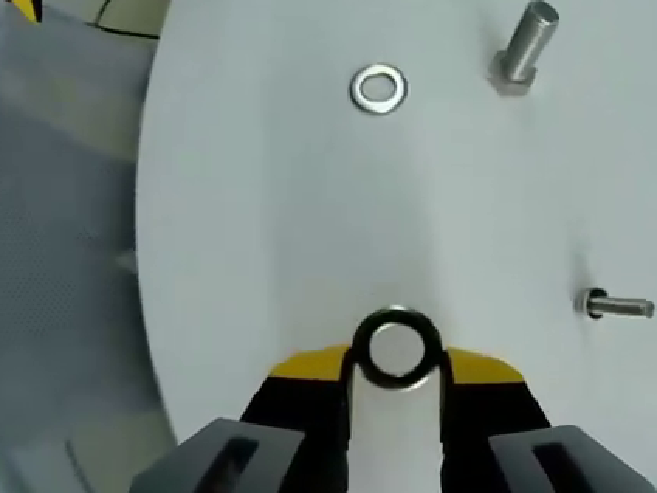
less depth (the spot at pixel <484, 174> vs the held washer seen at <397, 315>): The held washer seen at <397, 315>
which farther the loose washer seen at <377, 87> or the small bolt seen at <617, 306>: The loose washer
camera depth of the spot at pixel <293, 165>: 19.1 centimeters
farther item, the large bolt seen at <527, 44> vs the spot at pixel <468, 358>: The large bolt seen at <527, 44>
